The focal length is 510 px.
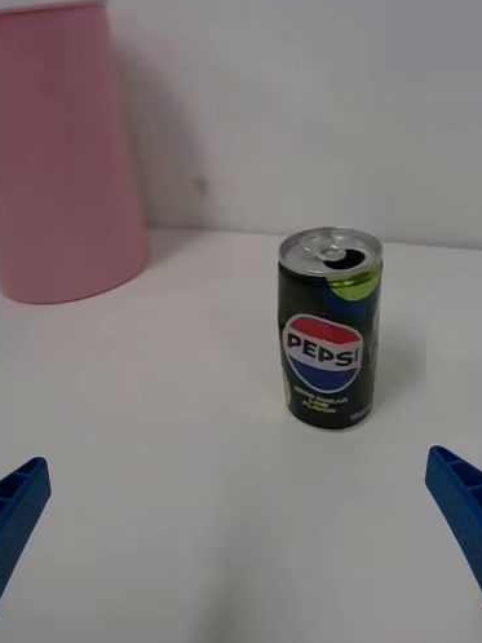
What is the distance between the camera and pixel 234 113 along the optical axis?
0.471 m

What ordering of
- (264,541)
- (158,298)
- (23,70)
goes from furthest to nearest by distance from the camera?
(158,298) > (23,70) > (264,541)

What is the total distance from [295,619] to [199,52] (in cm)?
44.2

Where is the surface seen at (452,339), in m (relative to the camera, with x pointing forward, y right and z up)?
(0.353, 0.147, -0.013)

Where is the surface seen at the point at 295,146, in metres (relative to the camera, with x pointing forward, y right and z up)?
(0.469, 0.050, 0.161)

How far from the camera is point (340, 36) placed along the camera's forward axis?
0.408 metres

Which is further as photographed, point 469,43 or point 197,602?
point 469,43

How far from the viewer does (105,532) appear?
9.67 inches

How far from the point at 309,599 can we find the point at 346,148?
370 mm

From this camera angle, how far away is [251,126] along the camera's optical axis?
1.551ft

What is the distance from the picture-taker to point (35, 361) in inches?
14.62

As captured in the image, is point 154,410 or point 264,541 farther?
point 154,410

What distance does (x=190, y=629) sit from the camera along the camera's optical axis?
8.01 inches

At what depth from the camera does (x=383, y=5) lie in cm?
38.7

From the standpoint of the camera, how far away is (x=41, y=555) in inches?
9.31

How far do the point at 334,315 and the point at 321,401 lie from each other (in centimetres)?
5.7

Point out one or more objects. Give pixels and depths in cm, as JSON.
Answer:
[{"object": "aluminum can", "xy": [331, 327], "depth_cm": 25.1}, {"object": "pink bin", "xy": [48, 145], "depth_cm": 37.9}]

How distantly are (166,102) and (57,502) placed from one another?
0.379 meters
